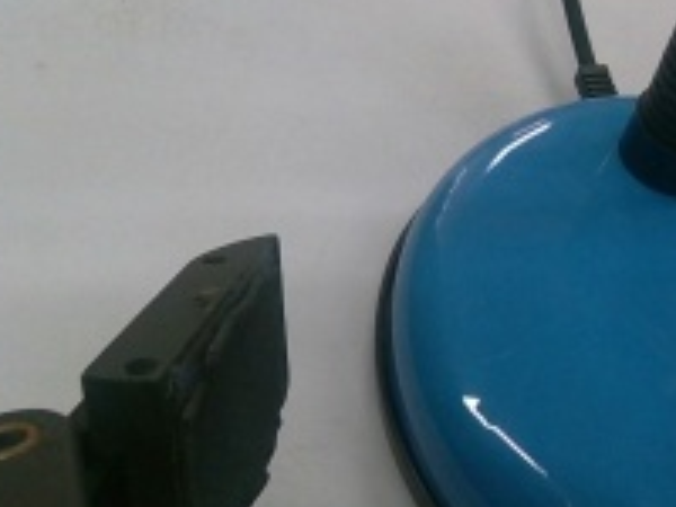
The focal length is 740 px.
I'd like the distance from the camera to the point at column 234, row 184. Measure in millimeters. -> 188 millimeters
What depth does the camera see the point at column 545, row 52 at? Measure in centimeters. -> 22.9 centimeters
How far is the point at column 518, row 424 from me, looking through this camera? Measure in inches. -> 4.8 inches
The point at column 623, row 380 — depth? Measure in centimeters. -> 12.6 centimeters
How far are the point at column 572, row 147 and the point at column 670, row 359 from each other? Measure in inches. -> 2.3 inches
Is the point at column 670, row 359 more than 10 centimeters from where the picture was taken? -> yes
